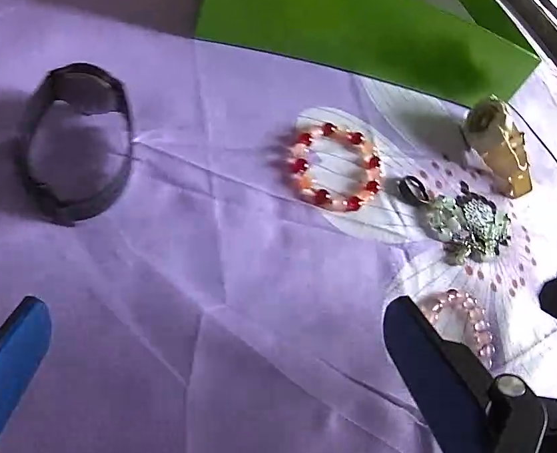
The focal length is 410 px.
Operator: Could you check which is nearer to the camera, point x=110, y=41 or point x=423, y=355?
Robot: point x=423, y=355
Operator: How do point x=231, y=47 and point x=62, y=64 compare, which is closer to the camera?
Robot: point x=62, y=64
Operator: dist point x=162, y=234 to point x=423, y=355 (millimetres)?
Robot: 117 mm
